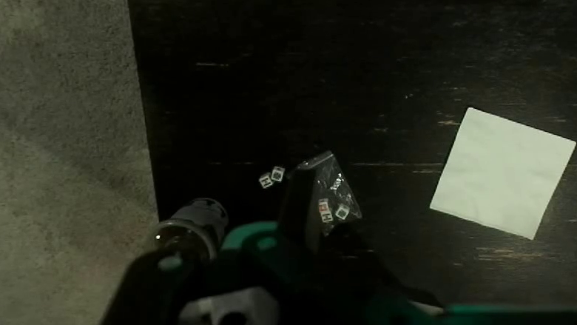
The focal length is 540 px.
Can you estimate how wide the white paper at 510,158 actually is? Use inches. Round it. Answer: 6
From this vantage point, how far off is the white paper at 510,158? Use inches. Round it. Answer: 31
